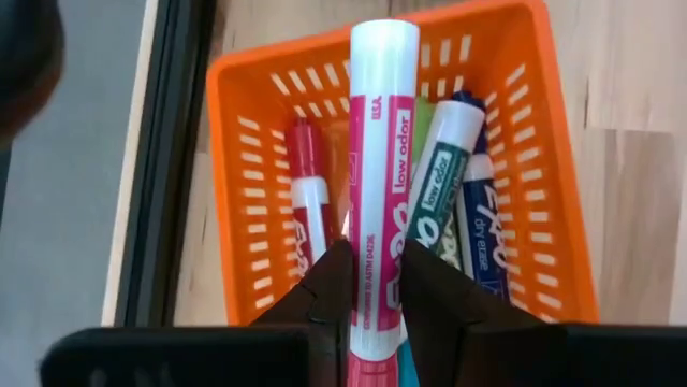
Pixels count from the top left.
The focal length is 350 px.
### Estimate the distance between the camera and pixel (536, 297).
119 mm

### depth from camera for pixel (47, 240)
997 mm

### Which is closest to the camera between pixel (317, 68) and pixel (391, 149)?
pixel (391, 149)

### is pixel (531, 217) closer than 190 mm to the camera
Return a boolean.
true

### I'm wondering how far pixel (536, 297) is from pixel (47, 240).
1283 mm

